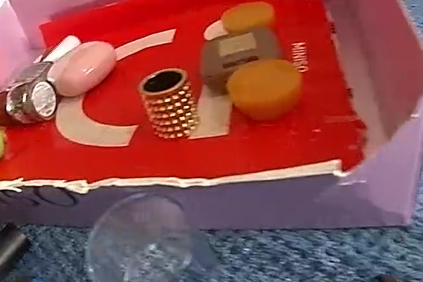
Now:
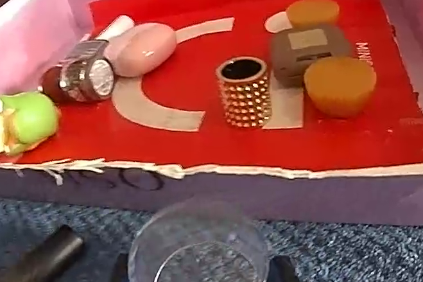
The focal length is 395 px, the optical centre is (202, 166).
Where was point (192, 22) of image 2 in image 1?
[136, 36]
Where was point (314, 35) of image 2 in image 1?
[243, 39]
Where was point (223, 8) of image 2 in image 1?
[166, 20]
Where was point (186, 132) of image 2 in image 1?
[117, 146]
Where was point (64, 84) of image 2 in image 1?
[10, 108]
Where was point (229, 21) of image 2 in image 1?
[170, 33]
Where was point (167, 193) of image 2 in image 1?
[82, 208]
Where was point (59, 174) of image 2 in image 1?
out of view
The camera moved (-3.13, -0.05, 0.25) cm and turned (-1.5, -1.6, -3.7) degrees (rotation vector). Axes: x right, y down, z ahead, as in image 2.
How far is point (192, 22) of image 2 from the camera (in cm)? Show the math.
In image 1: (136, 36)
Lens distortion: too large to triangulate
Estimated depth ≈ 31.2 cm
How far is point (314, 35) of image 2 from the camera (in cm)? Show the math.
In image 1: (243, 39)
Lens distortion: too large to triangulate
Estimated depth ≈ 22.4 cm
